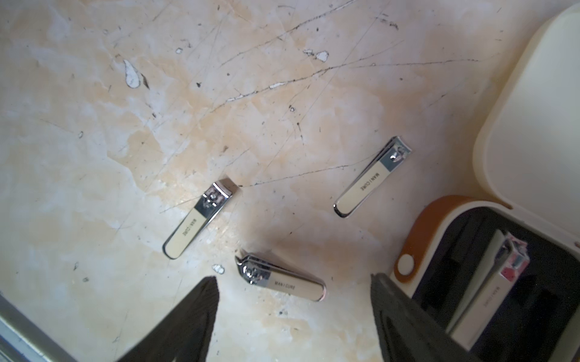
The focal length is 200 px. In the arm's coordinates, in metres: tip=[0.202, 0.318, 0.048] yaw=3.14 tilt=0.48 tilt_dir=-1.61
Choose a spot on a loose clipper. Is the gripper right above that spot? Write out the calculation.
Loose clipper: pixel (281, 279)
Where the gripper would land: (290, 262)
Offset right in the image ≈ -0.005 m
Offset up in the image ≈ -0.009 m
Image right, in the arm's axes = (cos(yaw), sin(yaw)) = (cos(3.14), sin(3.14)) = (-1.000, 0.002)
Image up, in the arm's axes = (-sin(yaw), cos(yaw)) = (-0.002, -1.000)
Move = offset right × image right + offset up × image up = -0.005 × (-1.000, 0.002) + (-0.009) × (-0.002, -1.000) = (0.005, 0.009) m
Target = tip + move = (0.202, 0.318) + (0.005, 0.009) = (0.207, 0.327) m
Length of the move = √(0.005² + 0.009²) = 0.010 m
Lined up (within 0.02 m)? 0.010 < 0.02, so yes
